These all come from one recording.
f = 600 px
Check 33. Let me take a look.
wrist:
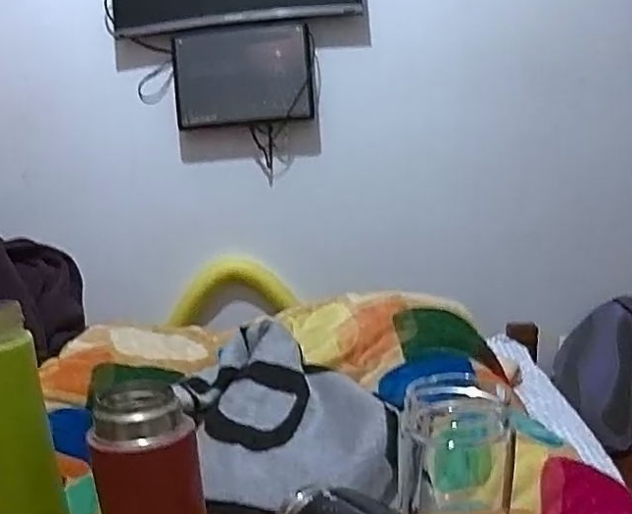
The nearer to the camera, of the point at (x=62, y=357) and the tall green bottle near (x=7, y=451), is the tall green bottle near (x=7, y=451).
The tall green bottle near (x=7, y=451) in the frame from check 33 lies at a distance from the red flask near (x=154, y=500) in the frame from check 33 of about 0.09 m.
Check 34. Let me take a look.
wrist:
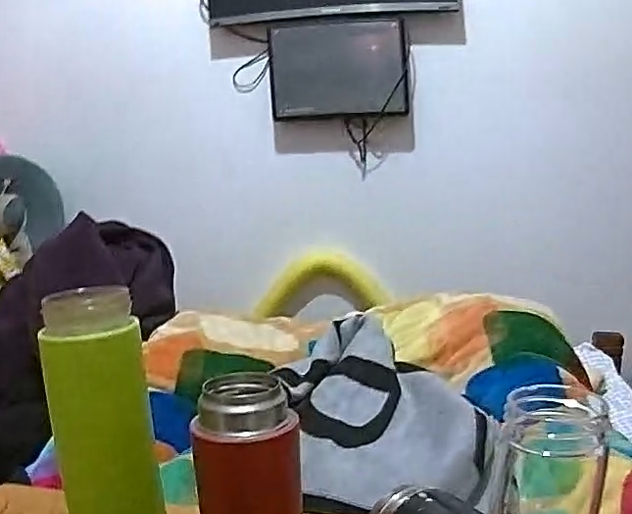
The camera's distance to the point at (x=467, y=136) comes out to 1.76 m.
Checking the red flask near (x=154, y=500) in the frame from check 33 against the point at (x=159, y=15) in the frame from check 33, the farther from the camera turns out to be the point at (x=159, y=15) in the frame from check 33.
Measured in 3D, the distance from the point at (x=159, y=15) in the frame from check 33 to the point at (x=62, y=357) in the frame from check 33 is 1.17 m.
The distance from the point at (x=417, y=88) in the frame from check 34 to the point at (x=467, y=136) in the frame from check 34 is 0.20 m.
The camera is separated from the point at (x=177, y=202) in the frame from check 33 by 1.85 m.
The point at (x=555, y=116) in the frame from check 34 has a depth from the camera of 1.71 m.
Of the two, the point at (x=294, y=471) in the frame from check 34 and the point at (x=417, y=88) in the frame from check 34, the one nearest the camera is the point at (x=294, y=471) in the frame from check 34.
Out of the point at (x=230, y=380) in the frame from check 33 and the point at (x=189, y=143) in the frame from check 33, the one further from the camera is the point at (x=189, y=143) in the frame from check 33.
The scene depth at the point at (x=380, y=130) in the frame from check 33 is 1.81 m.
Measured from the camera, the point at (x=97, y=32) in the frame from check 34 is 1.87 m away.
